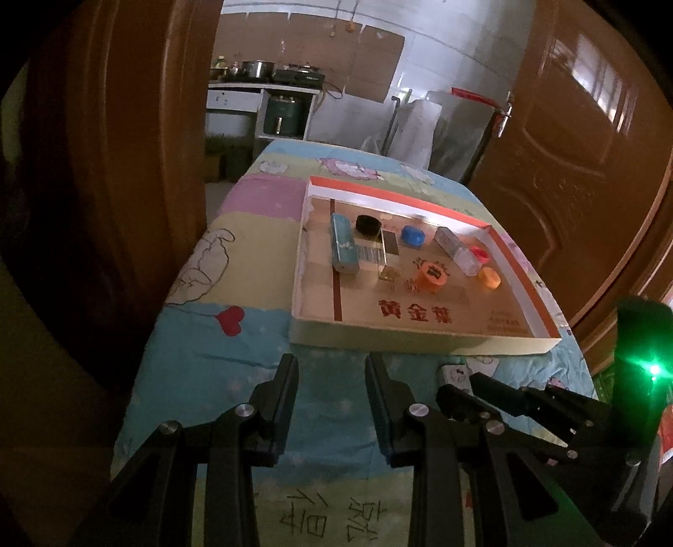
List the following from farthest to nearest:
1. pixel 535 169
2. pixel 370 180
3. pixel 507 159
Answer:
pixel 507 159, pixel 535 169, pixel 370 180

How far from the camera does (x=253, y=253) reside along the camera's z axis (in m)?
0.230

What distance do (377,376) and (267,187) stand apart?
309mm

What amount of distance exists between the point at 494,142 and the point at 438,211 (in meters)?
0.944

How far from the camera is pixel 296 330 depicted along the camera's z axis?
0.540 ft

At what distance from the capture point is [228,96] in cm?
114.1

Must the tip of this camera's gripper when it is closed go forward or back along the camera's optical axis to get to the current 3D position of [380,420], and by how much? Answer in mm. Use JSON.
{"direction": "back", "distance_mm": 50}

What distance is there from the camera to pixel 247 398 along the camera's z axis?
14.4 cm

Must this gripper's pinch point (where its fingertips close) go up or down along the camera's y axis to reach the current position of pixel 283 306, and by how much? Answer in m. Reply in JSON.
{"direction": "up", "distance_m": 0.025}

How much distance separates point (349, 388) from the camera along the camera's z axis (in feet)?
0.543

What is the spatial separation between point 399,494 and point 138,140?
0.273 m

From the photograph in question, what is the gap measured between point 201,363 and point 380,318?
143 millimetres

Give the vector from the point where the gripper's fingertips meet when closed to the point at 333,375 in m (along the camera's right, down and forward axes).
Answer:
(0.000, 0.020, 0.039)

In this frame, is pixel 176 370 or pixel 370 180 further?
pixel 370 180

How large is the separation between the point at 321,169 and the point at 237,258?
11.25 inches

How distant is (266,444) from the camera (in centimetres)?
6.8

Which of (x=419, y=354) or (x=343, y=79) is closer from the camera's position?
(x=419, y=354)

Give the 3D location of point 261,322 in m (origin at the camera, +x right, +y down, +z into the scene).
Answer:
(-0.053, 0.021, 0.184)

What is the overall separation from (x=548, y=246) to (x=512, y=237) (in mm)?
188

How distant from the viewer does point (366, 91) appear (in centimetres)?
154.8

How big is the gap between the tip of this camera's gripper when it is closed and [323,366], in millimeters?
45

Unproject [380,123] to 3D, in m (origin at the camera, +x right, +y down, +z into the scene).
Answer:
(0.375, -1.365, 1.714)

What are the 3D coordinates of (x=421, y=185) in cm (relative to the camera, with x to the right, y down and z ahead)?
(18.6, -23.0, 49.4)

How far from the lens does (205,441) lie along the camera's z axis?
6.6cm

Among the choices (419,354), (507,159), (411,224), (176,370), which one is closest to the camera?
(176,370)

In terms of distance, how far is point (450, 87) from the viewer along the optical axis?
1467mm

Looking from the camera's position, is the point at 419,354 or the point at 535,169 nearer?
the point at 419,354
